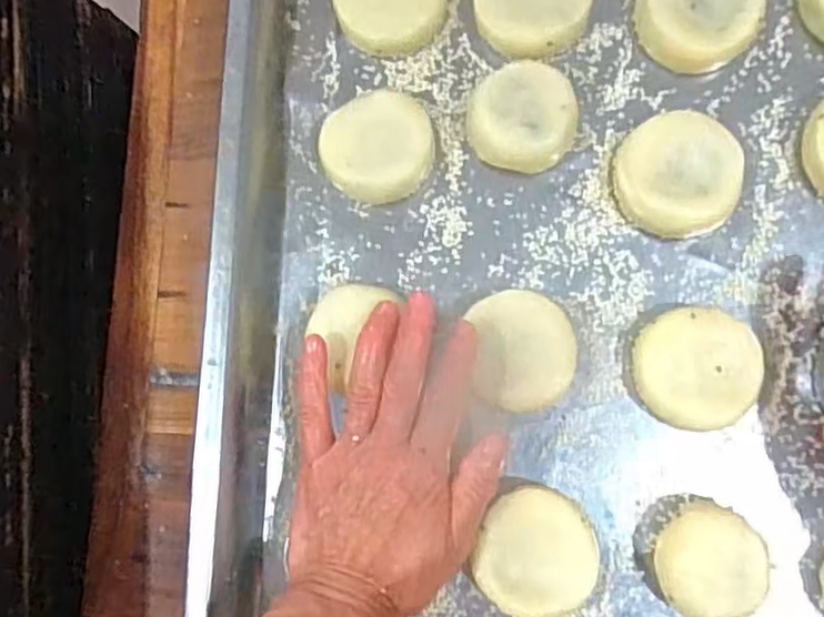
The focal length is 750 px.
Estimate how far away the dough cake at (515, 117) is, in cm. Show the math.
Edges: (465, 117), (579, 117)
True span ≈ 5.9 cm
Apparent span = 579 − 465 = 114 px
Distance = focal length × true span ÷ apparent span = 750 × 5.9 ÷ 114 = 38.8 cm
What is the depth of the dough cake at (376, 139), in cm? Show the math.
Edges: (317, 146), (435, 146)
True span ≈ 6.2 cm
Apparent span = 435 − 317 = 118 px
Distance = focal length × true span ÷ apparent span = 750 × 6.2 ÷ 118 = 39.4 cm
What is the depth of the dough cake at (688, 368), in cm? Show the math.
Edges: (629, 368), (764, 368)
True span ≈ 6.6 cm
Apparent span = 764 − 629 = 135 px
Distance = focal length × true span ÷ apparent span = 750 × 6.6 ÷ 135 = 36.7 cm
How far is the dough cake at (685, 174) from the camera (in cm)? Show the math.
Edges: (610, 174), (744, 174)
True span ≈ 6.7 cm
Apparent span = 744 − 610 = 134 px
Distance = focal length × true span ÷ apparent span = 750 × 6.7 ÷ 134 = 37.5 cm
